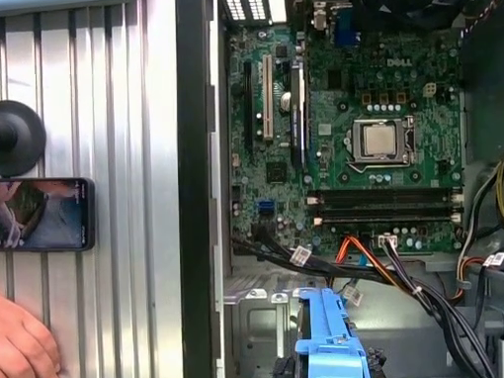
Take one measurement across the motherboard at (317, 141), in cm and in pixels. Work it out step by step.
True span ≈ 24.3 cm
Endpoints: (230, 141), (461, 141)
Span in the image = 461 − 230 = 231 px
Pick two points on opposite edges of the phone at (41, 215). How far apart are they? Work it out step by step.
True span ≈ 7.7 cm
Endpoints: (41, 179), (41, 250)
Span in the image = 250 − 179 = 71 px
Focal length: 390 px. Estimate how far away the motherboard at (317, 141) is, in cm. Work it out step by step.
Distance from the camera = focal length × true span / span in the image = 390 × 24.3 / 231 = 41.0 cm
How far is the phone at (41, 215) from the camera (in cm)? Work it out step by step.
Distance from the camera = focal length × true span / span in the image = 390 × 7.7 / 71 = 42.3 cm
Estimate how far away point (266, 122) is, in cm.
39.8
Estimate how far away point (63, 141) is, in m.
0.430
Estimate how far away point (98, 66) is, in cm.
43.0
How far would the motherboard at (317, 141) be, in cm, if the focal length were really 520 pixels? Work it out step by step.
Distance from the camera = focal length × true span / span in the image = 520 × 24.3 / 231 = 54.7 cm
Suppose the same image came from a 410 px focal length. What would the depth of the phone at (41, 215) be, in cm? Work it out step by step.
Distance from the camera = focal length × true span / span in the image = 410 × 7.7 / 71 = 44.5 cm
